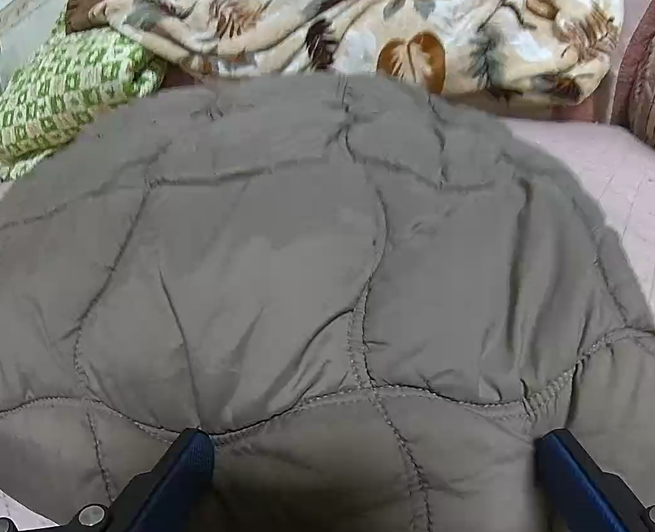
**Work out how far the spot at (271, 376) is from the camera's viewpoint. Answer in a sentence.**
Relative to the camera, the spot at (271, 376) sits at a depth of 3.8 inches.

**What distance separates the spot at (67, 359) from the camera? Answer in a sentence.**
The range from the camera to the spot at (67, 359) is 4.1 inches.

**The spot at (513, 203) or the spot at (157, 30): which one is farther away from the camera? Answer in a sentence.**
Between the spot at (157, 30) and the spot at (513, 203), the one that lies farther from the camera is the spot at (157, 30).

**how far away is the spot at (119, 458) from the camera in this shot
Answer in a sentence.**
The spot at (119, 458) sits 3.6 inches from the camera.

**Depth estimate for the spot at (215, 357), please. Answer in a sentence.**
By my estimate, the spot at (215, 357) is 4.0 inches from the camera.

**Now find how far the spot at (215, 357) is from the spot at (398, 189). Answer in a sentence.**
The distance separating the spot at (398, 189) and the spot at (215, 357) is roughly 3.6 inches.

**From where this photo was taken, how far away is the spot at (398, 189)? Answer in a sentence.**
In this image, the depth of the spot at (398, 189) is roughly 5.8 inches.

